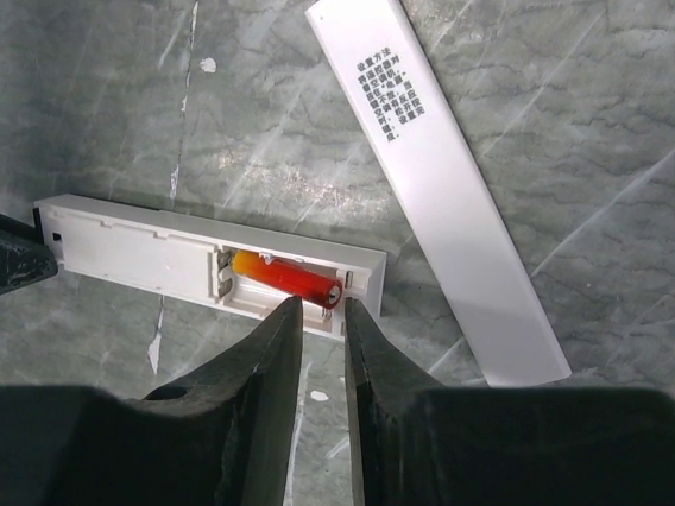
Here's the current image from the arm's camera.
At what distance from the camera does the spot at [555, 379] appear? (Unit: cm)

16.2 cm

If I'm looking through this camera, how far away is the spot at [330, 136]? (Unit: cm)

16.8 cm

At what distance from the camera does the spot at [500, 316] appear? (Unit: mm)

163 mm

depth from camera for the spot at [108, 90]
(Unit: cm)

19.4 cm

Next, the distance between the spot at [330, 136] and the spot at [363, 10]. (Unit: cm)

4.2 cm

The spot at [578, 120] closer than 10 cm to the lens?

no

